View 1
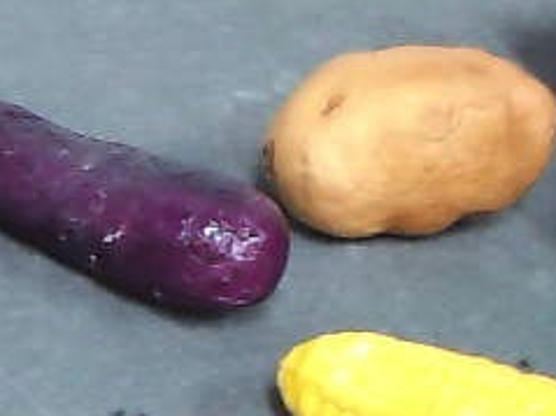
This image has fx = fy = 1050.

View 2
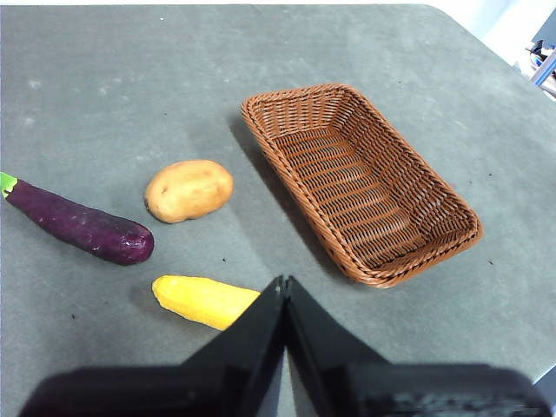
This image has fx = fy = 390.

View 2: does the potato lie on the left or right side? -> left
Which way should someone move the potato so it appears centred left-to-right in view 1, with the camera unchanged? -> left
